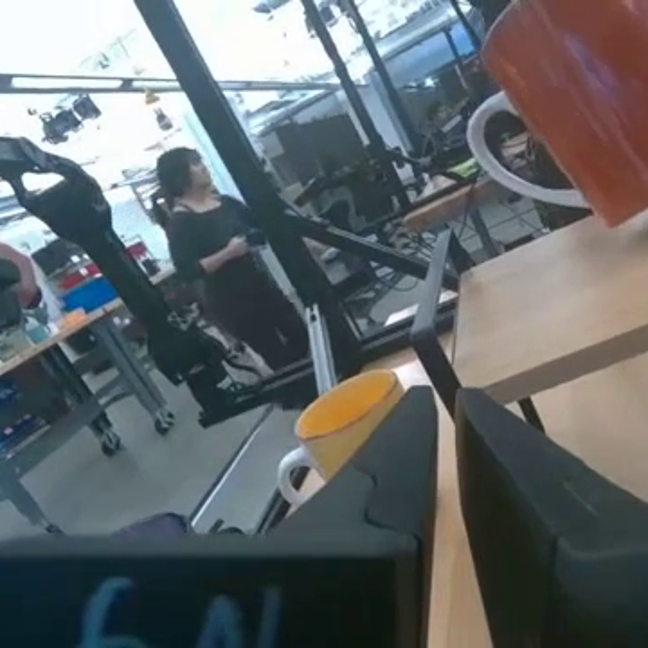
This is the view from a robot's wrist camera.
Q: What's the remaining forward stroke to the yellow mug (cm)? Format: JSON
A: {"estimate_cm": 31.0}
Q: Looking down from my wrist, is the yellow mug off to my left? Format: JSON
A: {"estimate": true}
